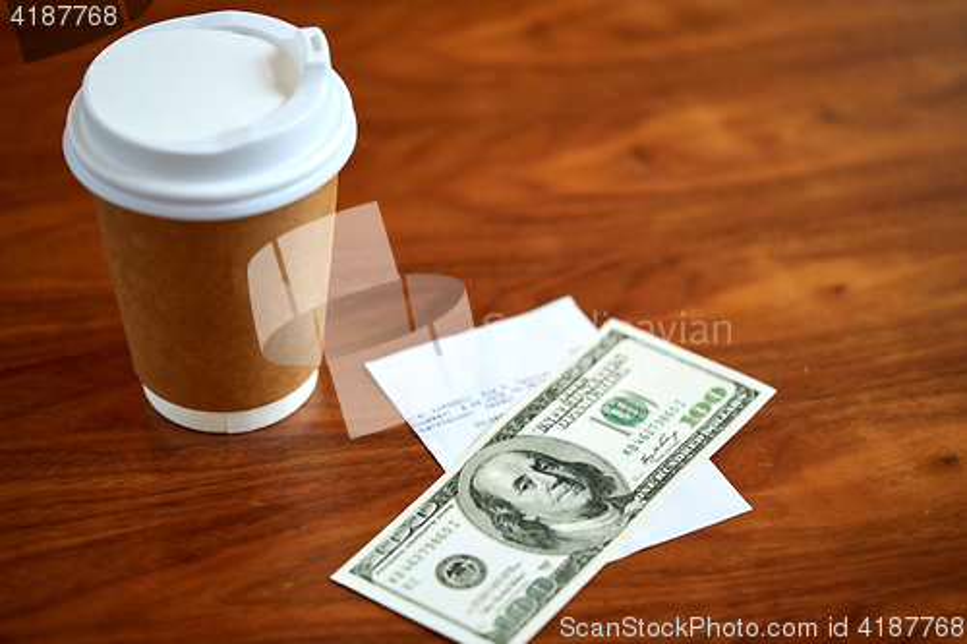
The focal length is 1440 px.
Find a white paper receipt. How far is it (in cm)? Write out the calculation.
Location: (501, 383)
Edges: (409, 349), (745, 511)
Apparent size = √((745 - 409)² + (511 - 349)²) = 373 px
Actual size ≈ 14.2 cm
Distance from the camera = focal length × actual size / apparent size = 1440 × 14.2 / 373 = 54.8 cm
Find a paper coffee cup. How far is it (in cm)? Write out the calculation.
Location: (207, 198)
Edges: (204, 430), (219, 12)
Apparent size = √((219 - 204)² + (430 - 12)²) = 418 px
Actual size ≈ 13.1 cm
Distance from the camera = focal length × actual size / apparent size = 1440 × 13.1 / 418 = 45.1 cm
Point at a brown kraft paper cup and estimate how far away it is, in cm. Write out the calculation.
Location: (202, 302)
Edges: (188, 221), (219, 410)
Apparent size = √((219 - 188)² + (410 - 221)²) = 192 px
Actual size ≈ 6.3 cm
Distance from the camera = focal length × actual size / apparent size = 1440 × 6.3 / 192 = 47.2 cm
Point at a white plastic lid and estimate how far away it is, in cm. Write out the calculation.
Location: (211, 117)
Edges: (64, 136), (351, 101)
Apparent size = √((351 - 64)² + (136 - 101)²) = 289 px
Actual size ≈ 8.9 cm
Distance from the camera = focal length × actual size / apparent size = 1440 × 8.9 / 289 = 44.3 cm
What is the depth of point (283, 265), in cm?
47.0
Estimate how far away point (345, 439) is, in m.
0.524
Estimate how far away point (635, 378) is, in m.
0.551
